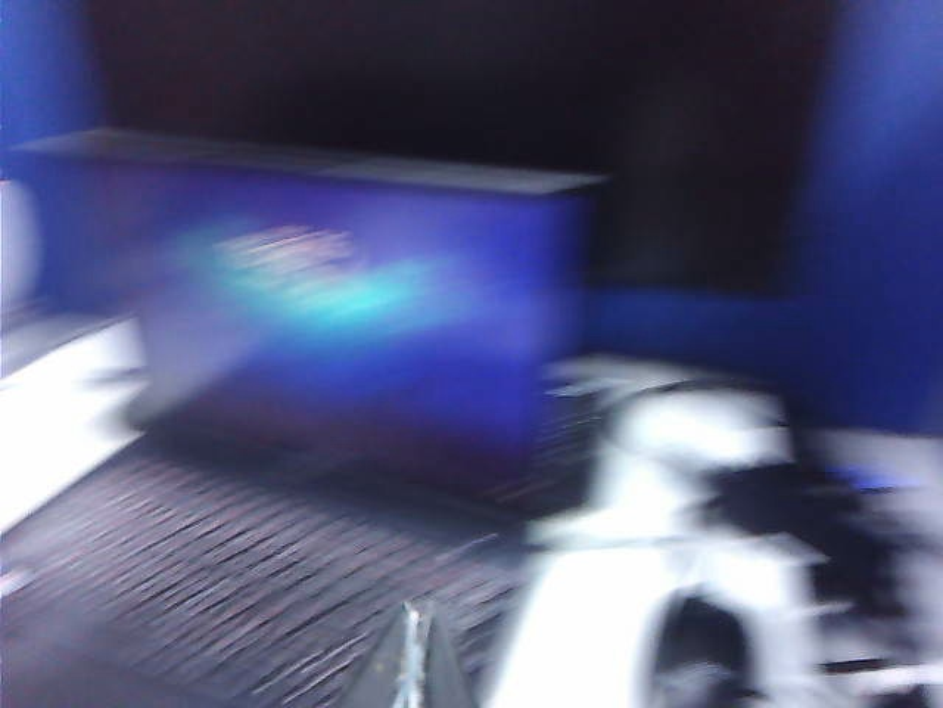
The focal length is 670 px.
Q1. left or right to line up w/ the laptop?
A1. left

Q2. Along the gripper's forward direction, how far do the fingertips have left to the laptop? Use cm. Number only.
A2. 28.5

